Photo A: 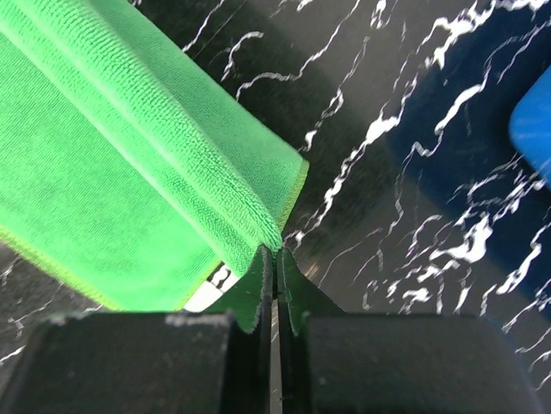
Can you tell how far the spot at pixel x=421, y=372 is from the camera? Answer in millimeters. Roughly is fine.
31 millimetres
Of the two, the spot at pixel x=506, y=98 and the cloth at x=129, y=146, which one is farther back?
The spot at pixel x=506, y=98
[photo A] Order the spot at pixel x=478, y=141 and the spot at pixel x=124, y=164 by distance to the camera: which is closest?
The spot at pixel x=124, y=164
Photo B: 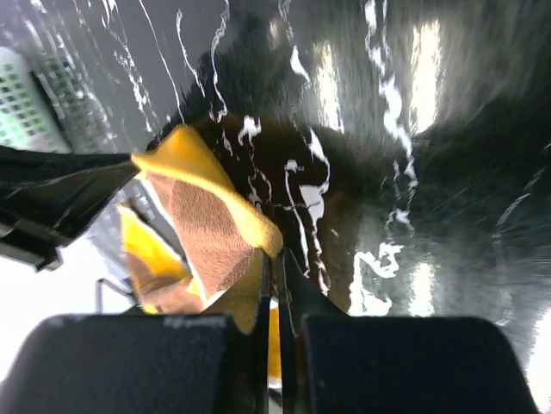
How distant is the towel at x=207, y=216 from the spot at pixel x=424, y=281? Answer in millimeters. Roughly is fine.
114 millimetres
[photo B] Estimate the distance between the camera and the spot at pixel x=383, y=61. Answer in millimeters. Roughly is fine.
107 millimetres
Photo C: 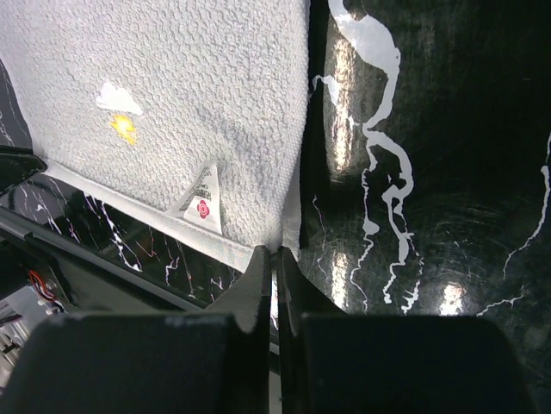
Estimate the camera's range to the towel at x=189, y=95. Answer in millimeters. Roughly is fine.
157 millimetres
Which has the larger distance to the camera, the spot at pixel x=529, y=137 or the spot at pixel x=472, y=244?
The spot at pixel x=472, y=244
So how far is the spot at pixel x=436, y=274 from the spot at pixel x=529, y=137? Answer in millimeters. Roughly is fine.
61 millimetres
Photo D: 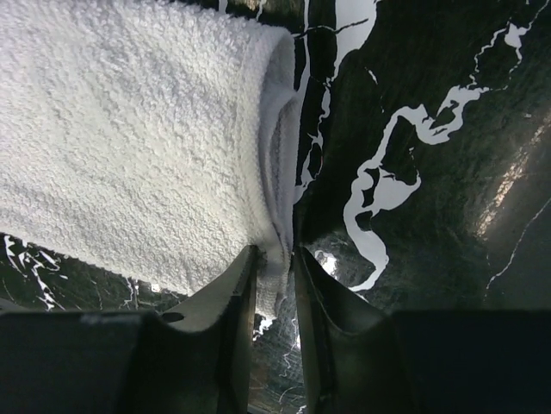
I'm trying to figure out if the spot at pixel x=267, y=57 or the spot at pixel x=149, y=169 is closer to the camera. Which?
The spot at pixel x=267, y=57
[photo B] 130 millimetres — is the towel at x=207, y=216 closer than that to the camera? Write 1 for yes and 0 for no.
0
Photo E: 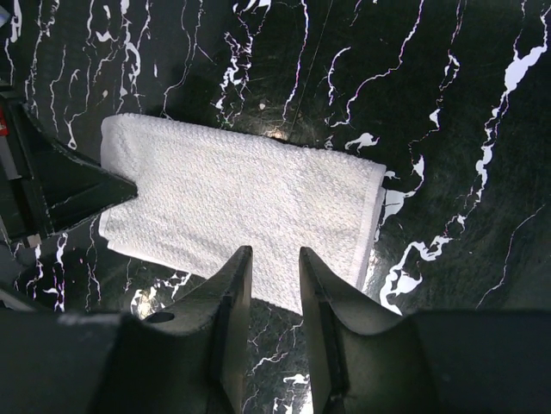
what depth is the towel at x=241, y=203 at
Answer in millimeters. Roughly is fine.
264 millimetres
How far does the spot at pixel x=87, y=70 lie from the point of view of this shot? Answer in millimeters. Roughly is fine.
307 millimetres
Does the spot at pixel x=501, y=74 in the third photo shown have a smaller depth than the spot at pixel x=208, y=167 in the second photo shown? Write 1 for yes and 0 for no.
1
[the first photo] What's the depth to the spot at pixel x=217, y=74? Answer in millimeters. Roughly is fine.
223 millimetres
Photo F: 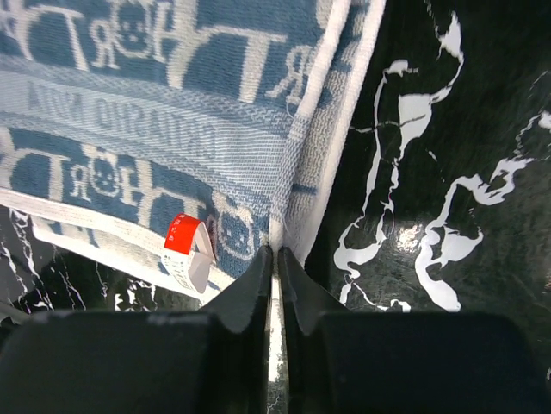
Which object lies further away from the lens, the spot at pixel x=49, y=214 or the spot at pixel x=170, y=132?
The spot at pixel x=49, y=214
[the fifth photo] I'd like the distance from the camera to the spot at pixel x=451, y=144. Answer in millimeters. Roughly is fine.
222 millimetres
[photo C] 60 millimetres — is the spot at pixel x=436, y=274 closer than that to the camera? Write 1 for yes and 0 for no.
0
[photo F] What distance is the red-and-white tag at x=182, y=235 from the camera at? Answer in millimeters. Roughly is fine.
175 millimetres
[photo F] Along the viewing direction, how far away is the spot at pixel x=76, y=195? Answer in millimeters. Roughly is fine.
223 millimetres
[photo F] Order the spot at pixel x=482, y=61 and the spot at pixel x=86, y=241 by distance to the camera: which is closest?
The spot at pixel x=482, y=61
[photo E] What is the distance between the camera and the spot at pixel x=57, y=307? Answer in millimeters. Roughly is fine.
384 millimetres
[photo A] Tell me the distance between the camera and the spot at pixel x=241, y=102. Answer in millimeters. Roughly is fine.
228 millimetres
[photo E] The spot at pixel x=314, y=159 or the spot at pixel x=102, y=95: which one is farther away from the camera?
The spot at pixel x=102, y=95
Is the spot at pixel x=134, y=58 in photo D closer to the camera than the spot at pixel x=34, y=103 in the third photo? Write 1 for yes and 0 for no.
1
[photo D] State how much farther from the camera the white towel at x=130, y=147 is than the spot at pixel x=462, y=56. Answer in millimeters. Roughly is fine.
34 millimetres
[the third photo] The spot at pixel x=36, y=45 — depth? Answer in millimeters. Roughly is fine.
204 millimetres
